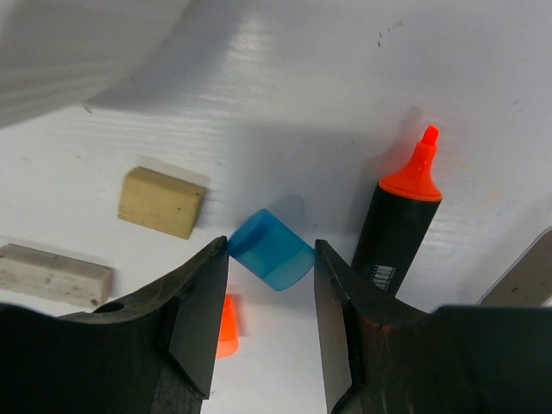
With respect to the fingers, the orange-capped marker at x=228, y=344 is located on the left.
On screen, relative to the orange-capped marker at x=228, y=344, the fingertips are higher.
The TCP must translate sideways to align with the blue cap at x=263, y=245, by 0.1 inches to the left.
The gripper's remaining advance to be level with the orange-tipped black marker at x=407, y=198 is 0.4 inches.
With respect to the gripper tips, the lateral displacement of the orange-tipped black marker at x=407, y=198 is 2.2 inches to the right.
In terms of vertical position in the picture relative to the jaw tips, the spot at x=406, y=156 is further up.
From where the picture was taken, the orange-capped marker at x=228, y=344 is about 7.1 inches away.
